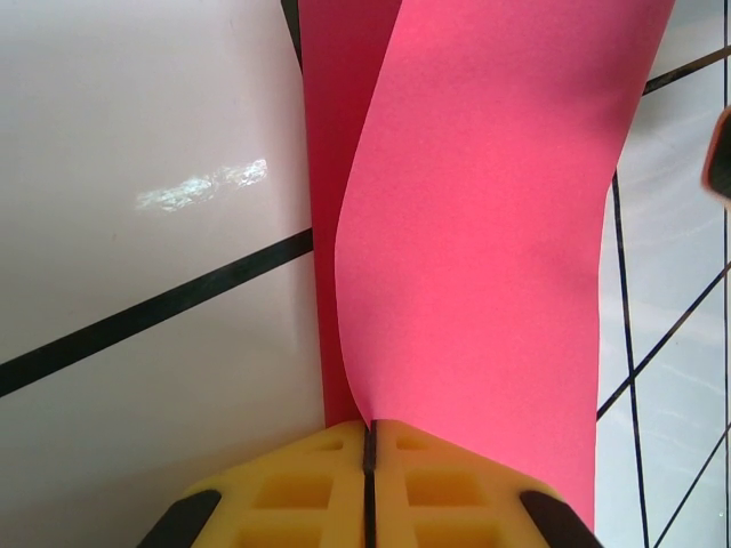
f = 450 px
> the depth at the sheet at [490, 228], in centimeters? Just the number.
10.7
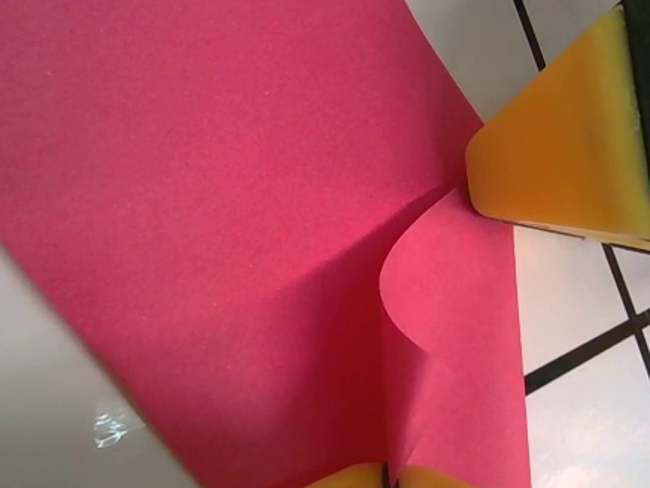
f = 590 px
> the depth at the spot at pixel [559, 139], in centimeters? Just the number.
9.4
